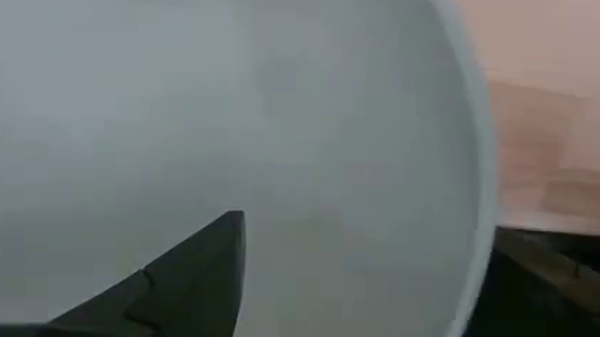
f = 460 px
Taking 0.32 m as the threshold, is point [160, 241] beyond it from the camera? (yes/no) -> no
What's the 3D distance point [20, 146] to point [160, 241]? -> approximately 0.050 m
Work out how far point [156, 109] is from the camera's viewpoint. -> approximately 0.133 m
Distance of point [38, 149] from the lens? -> approximately 0.131 m
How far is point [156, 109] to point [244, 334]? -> approximately 0.070 m
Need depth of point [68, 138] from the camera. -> approximately 0.131 m
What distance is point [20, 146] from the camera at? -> approximately 0.129 m
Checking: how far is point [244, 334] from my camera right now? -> approximately 0.135 m
